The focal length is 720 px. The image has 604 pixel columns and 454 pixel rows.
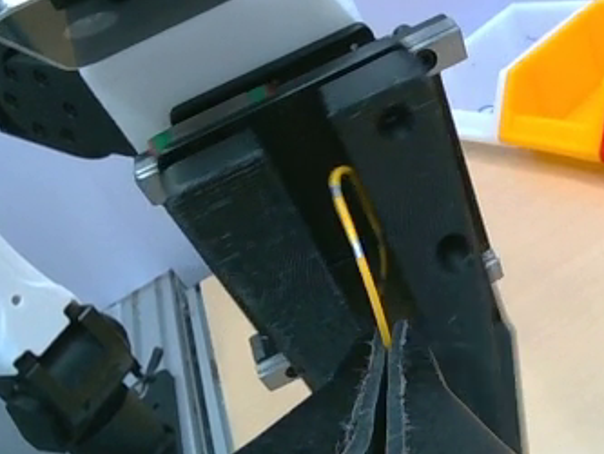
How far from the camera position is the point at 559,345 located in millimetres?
461

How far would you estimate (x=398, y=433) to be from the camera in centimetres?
8.7

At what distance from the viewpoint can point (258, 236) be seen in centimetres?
15.8

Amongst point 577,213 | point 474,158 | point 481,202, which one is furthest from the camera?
point 474,158

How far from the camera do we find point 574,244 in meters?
0.535

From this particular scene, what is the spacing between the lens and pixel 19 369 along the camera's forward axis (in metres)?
0.496

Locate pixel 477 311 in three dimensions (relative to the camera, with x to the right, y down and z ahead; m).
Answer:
(0.040, 0.019, 0.160)

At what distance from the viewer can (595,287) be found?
0.486 meters

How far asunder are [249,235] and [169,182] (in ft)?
0.064

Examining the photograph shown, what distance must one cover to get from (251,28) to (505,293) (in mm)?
419

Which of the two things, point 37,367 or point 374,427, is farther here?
point 37,367

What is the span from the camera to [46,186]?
79.4cm

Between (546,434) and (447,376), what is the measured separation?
288 millimetres

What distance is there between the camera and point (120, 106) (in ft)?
0.527

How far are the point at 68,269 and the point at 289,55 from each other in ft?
2.381

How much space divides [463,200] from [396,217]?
1.6 centimetres

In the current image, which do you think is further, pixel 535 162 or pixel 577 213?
pixel 535 162

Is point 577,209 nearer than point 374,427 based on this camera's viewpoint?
No

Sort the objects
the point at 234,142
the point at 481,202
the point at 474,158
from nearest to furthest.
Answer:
the point at 234,142 → the point at 481,202 → the point at 474,158

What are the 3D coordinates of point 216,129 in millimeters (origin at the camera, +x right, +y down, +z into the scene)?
(-17, -20, 155)

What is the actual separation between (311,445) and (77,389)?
467 millimetres

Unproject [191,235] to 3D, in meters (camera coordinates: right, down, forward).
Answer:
(-0.023, 0.002, 0.156)

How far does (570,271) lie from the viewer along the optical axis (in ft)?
1.681
